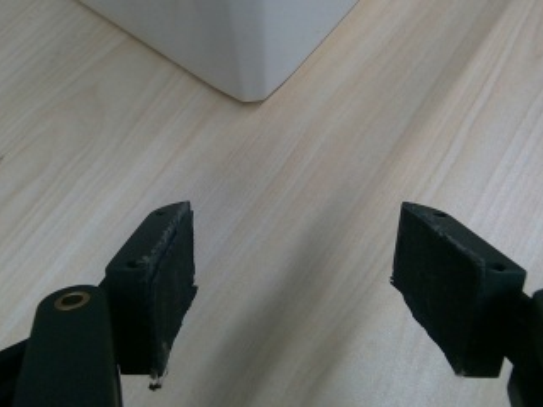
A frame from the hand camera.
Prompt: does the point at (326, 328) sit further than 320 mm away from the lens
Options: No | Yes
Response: No

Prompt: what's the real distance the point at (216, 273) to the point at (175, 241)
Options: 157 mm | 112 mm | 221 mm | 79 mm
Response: 79 mm

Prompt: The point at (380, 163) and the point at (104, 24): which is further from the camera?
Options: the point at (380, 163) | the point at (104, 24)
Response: the point at (104, 24)

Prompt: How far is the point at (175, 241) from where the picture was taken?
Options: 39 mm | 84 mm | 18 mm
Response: 84 mm

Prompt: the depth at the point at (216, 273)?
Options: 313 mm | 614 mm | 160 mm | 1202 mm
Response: 160 mm

